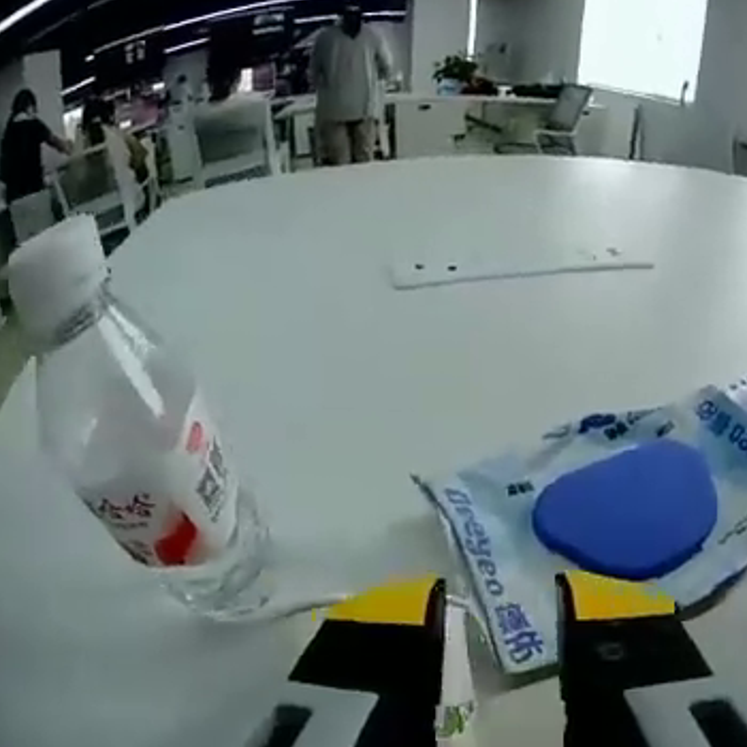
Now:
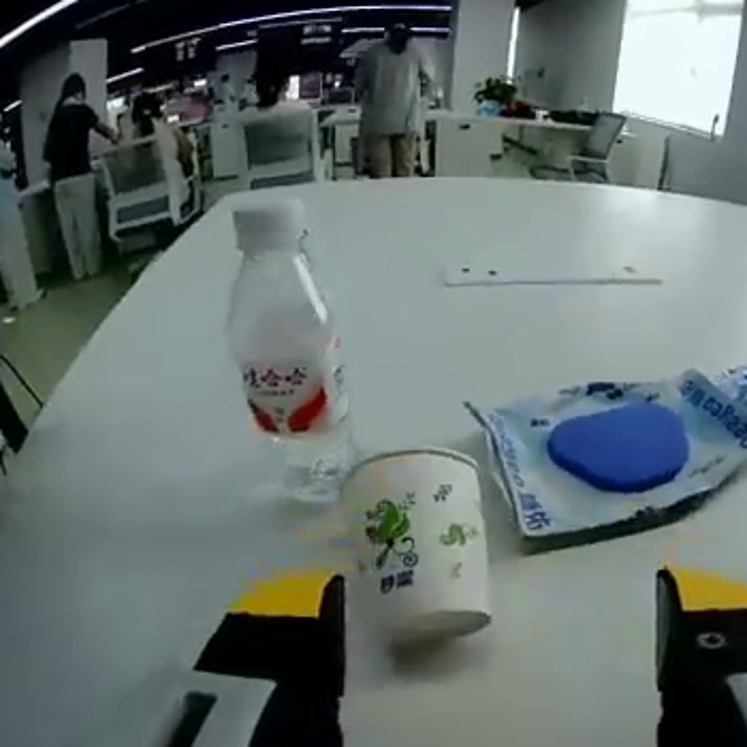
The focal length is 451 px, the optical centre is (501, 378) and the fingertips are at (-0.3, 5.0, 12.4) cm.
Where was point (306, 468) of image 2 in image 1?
[207, 589]
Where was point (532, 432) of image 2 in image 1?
[510, 504]
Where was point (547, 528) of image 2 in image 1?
[539, 656]
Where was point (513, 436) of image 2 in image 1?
[484, 516]
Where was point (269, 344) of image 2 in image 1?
[104, 461]
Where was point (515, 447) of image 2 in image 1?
[488, 534]
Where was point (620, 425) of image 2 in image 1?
[627, 478]
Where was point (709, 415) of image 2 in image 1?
[738, 448]
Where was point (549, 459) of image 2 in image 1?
[537, 544]
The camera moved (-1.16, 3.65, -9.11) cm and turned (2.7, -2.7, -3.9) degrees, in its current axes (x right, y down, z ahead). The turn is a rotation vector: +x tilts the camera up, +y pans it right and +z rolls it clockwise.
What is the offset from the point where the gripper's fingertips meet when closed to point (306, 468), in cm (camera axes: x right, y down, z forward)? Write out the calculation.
Same point in image 1: (207, 589)
Lens distortion: too large to triangulate
Estimated depth ≈ 23.3 cm
Right of the camera ≈ -10.9 cm
Down from the camera ≈ 5.0 cm
Offset = (right, down, depth) - fingertips = (-10.9, 5.0, 23.3) - (-0.3, 5.0, 12.4) = (-10.6, 0.0, 10.9) cm
Between the fingers? no
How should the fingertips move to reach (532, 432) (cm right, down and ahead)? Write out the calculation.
Same point in image 1: (510, 504)
Lens distortion: small
Without the rotation = (510, 504) rotated by (-2.7, 2.7, 3.9) degrees = (522, 529)
Disparity in y = 529 - 432 = 97 px
Pixels from centre = 529 - 378 = 151 px
Depth = (focal length × move down - pixels from centre × move ahead) / disparity = (451 × 3.65 - 151 × (-9.11)) / 97 = (1646.15 - (-1375.61)) / 97 = 3021.76 / 97 = 31.2 cm
Right of the camera = (x - centre x) × depth / focal length = (532 - 501) × 31.2 / 451 = 2.1 cm
Down from the camera = (y - centre y) × depth / focal length = (432 - 378) × 31.2 / 451 = 3.7 cm
Offset = (right, down, depth) - fingertips = (2.1, 3.7, 31.2) - (-0.3, 5.0, 12.4) = (2.4, -1.3, 18.8) cm
Between the fingers? no
